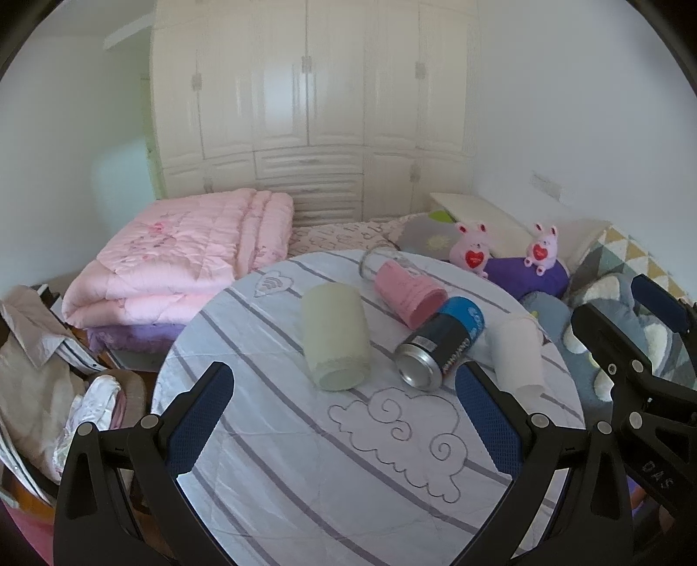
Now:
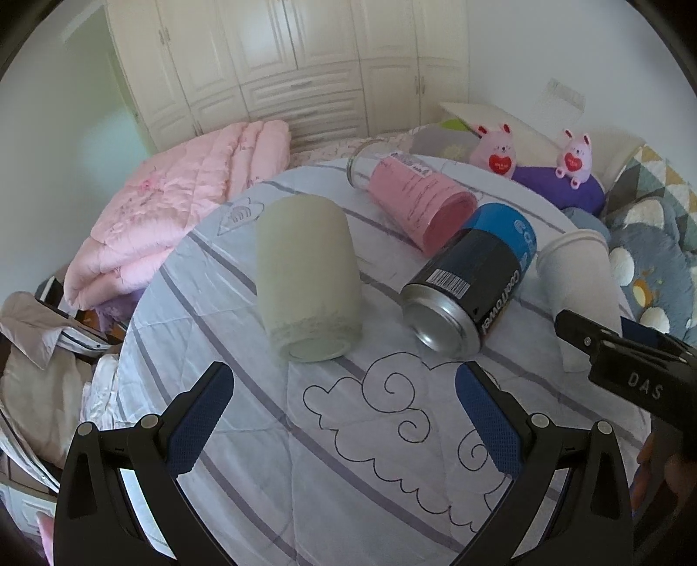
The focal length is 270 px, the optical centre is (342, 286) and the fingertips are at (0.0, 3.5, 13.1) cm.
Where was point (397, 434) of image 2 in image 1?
[390, 435]
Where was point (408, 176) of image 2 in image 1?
[404, 276]
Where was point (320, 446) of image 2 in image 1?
[341, 441]
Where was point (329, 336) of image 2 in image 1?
[357, 368]
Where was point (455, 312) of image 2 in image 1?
[428, 360]
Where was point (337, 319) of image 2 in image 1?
[362, 359]
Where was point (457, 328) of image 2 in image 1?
[428, 368]
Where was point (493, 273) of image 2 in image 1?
[452, 339]
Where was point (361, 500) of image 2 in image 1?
[368, 476]
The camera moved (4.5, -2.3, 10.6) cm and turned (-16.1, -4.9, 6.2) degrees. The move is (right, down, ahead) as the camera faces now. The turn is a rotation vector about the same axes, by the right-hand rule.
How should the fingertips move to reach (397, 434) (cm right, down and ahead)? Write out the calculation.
In image 1: (390, 435)
Lens distortion: too large to triangulate
Depth ~ 14.7 cm
Right of the camera ~ 3.4 cm
Down from the camera ~ 9.2 cm
Offset = (right, down, depth) - fingertips = (3.4, 9.2, 14.7) - (0.0, 3.5, 13.1) = (3.4, 5.7, 1.6) cm
Between the fingers? no
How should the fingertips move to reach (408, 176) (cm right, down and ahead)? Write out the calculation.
In image 1: (404, 276)
Lens distortion: too large to triangulate
Depth ~ 20.8 cm
Right of the camera ~ 5.6 cm
Down from the camera ~ -9.3 cm
Offset = (right, down, depth) - fingertips = (5.6, -9.3, 20.8) - (0.0, 3.5, 13.1) = (5.6, -12.8, 7.7) cm
Between the fingers? no
